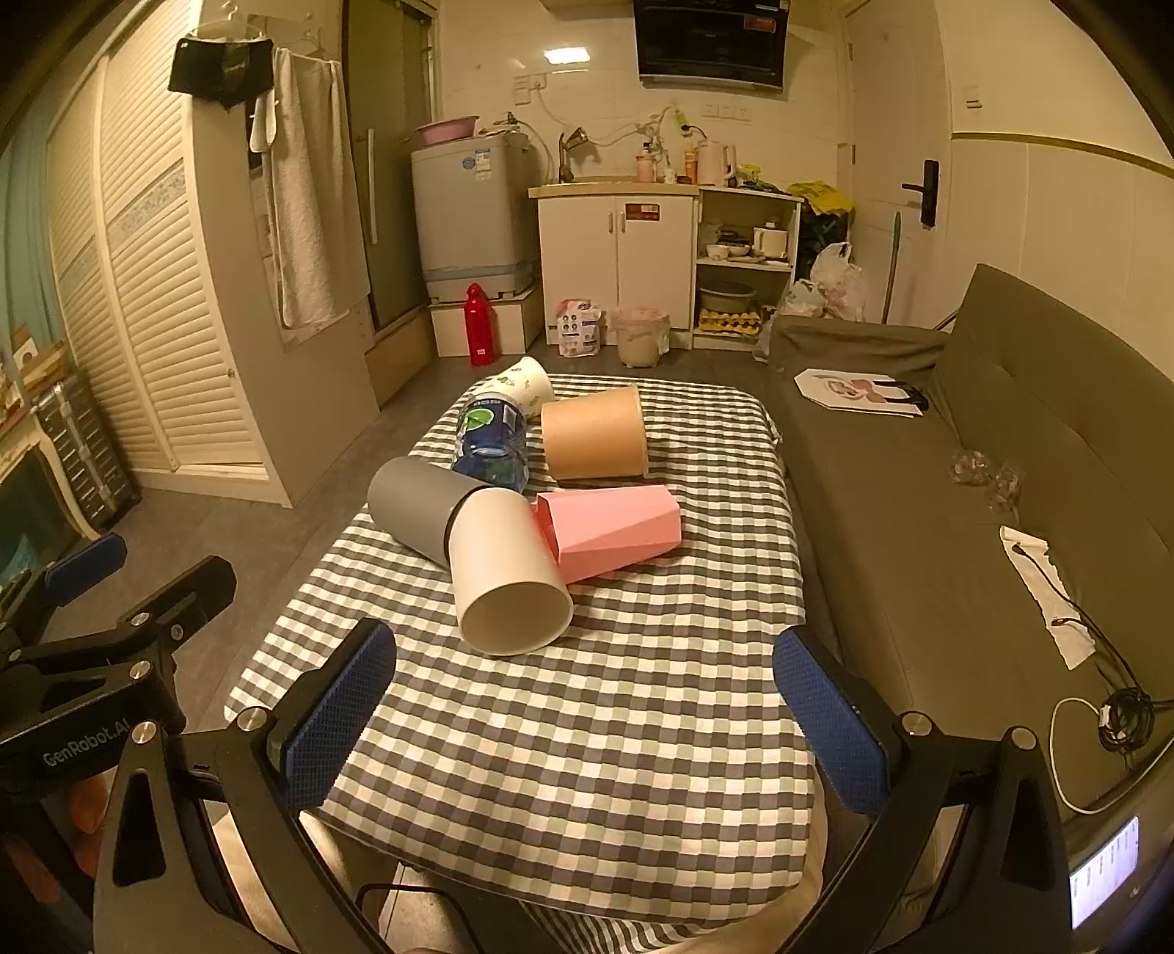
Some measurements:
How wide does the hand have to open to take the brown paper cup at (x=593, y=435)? 8.7 cm
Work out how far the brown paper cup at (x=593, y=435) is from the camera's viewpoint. 38.4 cm
